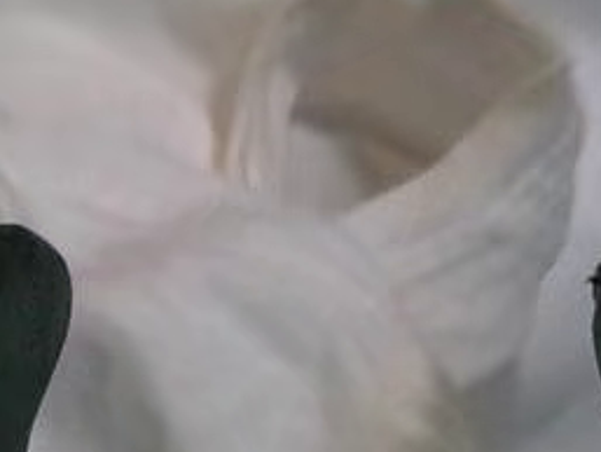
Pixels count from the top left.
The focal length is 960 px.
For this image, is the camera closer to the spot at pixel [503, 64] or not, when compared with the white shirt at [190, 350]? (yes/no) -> no
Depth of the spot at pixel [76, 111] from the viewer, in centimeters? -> 17 cm
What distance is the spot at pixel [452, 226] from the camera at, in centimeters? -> 15 cm
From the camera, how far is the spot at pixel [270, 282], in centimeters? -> 13 cm
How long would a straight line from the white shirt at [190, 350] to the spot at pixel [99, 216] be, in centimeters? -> 4 cm
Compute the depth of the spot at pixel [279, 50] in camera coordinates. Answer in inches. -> 7 in
